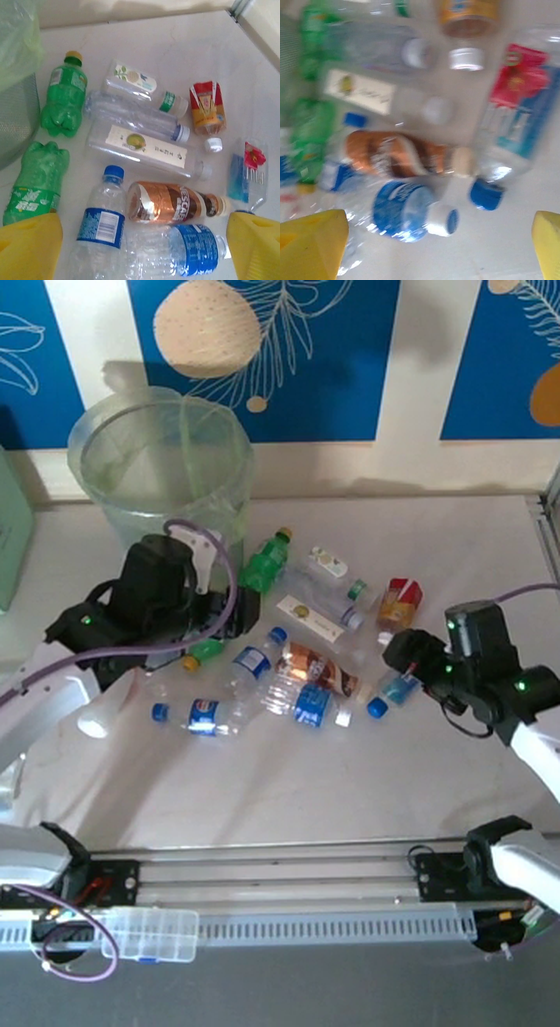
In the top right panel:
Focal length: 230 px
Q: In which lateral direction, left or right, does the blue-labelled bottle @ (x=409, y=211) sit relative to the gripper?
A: The blue-labelled bottle @ (x=409, y=211)? left.
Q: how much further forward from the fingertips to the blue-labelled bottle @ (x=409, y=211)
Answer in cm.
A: Approx. 11.0 centimeters.
